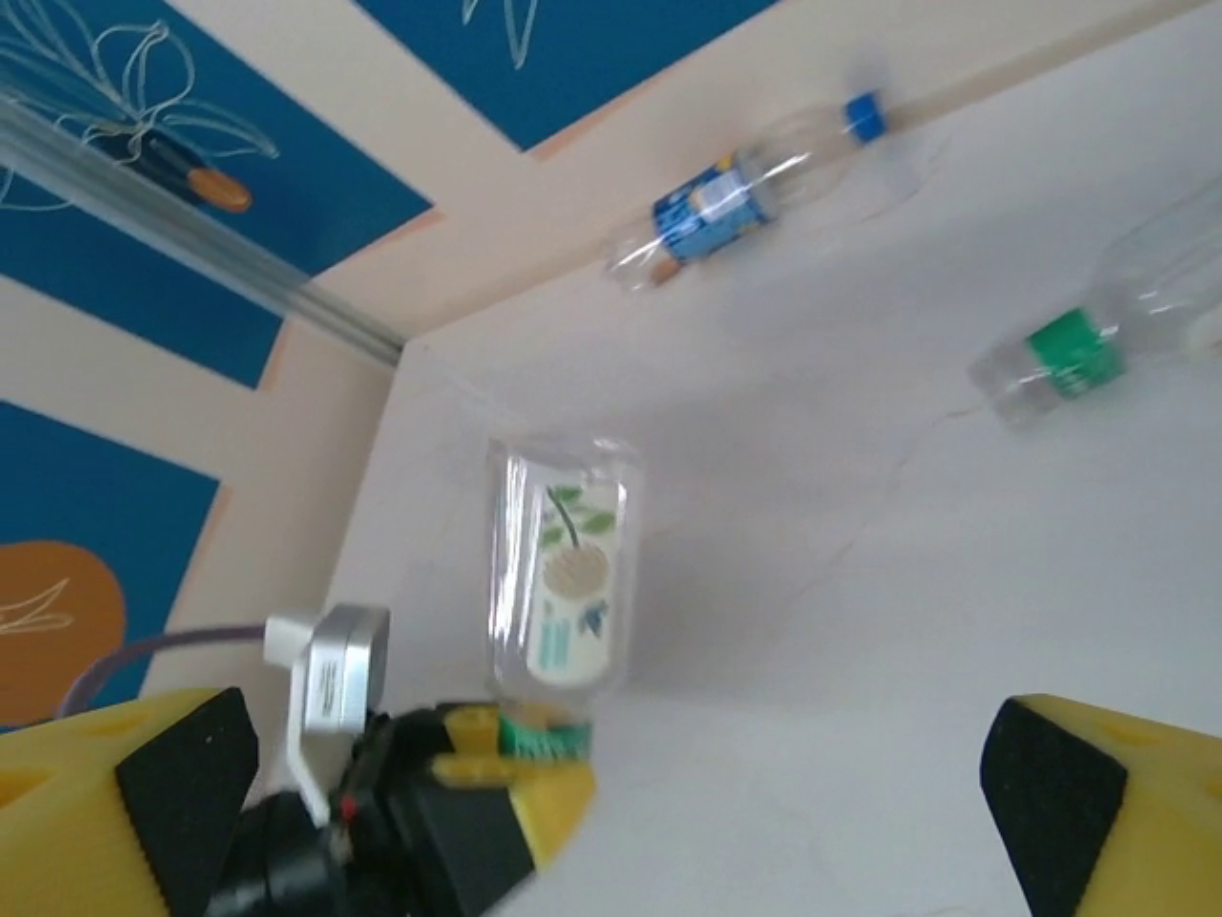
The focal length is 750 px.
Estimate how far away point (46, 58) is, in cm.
61.6
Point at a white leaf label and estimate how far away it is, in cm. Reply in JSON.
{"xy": [554, 574], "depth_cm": 27.3}
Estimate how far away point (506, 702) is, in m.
0.296
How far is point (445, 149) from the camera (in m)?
0.633
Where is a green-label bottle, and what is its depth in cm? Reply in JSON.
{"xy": [1070, 352], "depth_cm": 34.1}
